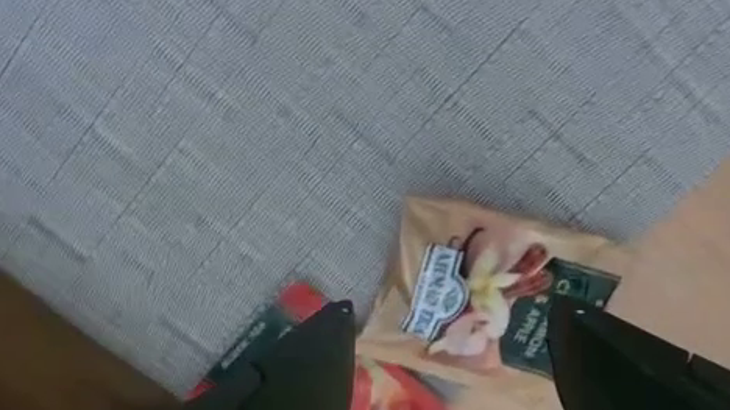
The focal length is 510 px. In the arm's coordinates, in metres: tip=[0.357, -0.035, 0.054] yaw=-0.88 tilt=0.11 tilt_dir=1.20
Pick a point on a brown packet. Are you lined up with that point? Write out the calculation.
Brown packet: pixel (509, 261)
Where the gripper would land: (441, 240)
Error right in the image ≈ 0.022 m
Error up in the image ≈ -0.006 m
Image right, in the arm's axes = (cos(yaw), sin(yaw)) = (cos(-0.88), sin(-0.88)) = (0.637, -0.771)
Image up, in the arm's axes = (-sin(yaw), cos(yaw)) = (0.771, 0.637)
Move = error right · image right + error up · image up = 0.022 · (0.637, -0.771) + (-0.006) · (0.771, 0.637) = (0.009, -0.021) m
New position = tip + move = (0.357, -0.035) + (0.009, -0.021) = (0.366, -0.056) m
Length of the move = √(0.009² + (-0.021)²) = 0.023 m
Lined up (within 0.02 m)? 0.023 ≥ 0.02, so no
